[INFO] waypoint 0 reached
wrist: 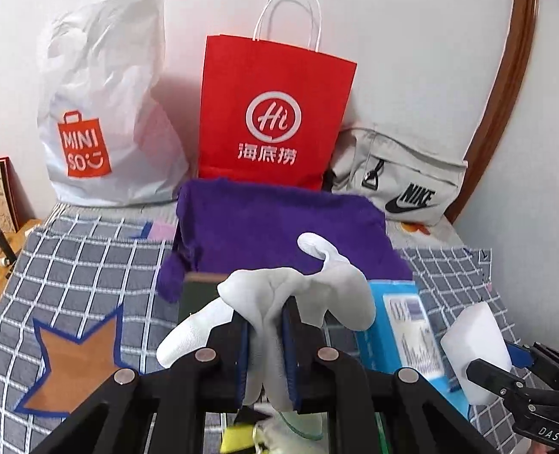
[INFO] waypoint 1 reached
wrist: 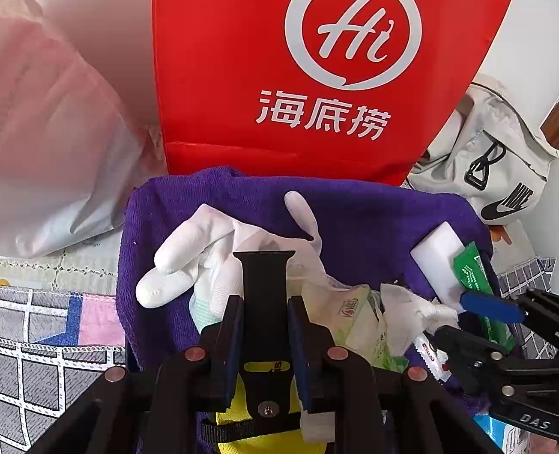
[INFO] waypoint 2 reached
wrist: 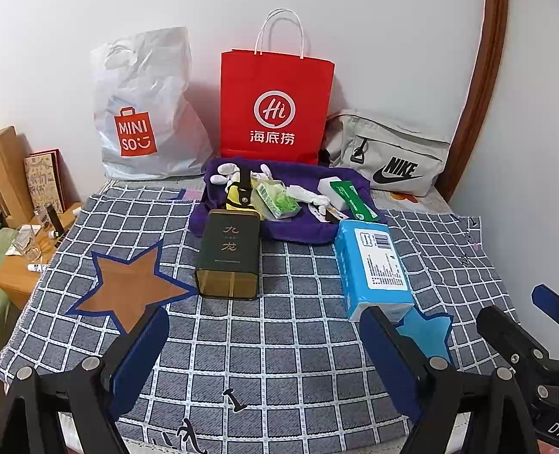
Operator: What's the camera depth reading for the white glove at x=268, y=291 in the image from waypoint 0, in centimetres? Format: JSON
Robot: {"result_cm": 11.8}
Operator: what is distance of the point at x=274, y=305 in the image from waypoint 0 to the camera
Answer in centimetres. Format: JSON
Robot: {"result_cm": 11.5}
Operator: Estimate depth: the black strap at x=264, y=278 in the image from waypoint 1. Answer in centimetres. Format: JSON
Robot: {"result_cm": 13.0}
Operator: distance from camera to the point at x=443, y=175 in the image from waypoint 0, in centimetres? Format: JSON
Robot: {"result_cm": 49.6}
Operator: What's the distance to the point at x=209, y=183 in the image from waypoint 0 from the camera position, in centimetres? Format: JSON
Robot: {"result_cm": 42.2}
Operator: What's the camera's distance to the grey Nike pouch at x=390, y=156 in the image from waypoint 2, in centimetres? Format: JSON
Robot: {"result_cm": 57.3}
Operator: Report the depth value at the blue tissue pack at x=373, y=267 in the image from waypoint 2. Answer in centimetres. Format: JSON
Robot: {"result_cm": 35.1}
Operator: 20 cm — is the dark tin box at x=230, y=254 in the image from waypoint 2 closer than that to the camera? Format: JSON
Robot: {"result": false}
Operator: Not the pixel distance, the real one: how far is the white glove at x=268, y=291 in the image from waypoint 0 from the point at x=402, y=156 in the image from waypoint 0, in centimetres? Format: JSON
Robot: {"result_cm": 45.1}
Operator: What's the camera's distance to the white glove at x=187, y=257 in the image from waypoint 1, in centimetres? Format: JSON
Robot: {"result_cm": 13.4}
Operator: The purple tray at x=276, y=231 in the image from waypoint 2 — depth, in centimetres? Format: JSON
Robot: {"result_cm": 42.6}
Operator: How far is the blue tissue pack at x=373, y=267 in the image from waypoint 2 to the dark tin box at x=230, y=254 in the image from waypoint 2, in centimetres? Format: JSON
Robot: {"result_cm": 19.6}
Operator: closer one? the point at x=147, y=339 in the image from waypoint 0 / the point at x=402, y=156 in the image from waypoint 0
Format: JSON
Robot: {"result": "point at x=147, y=339 in the image from waypoint 0"}
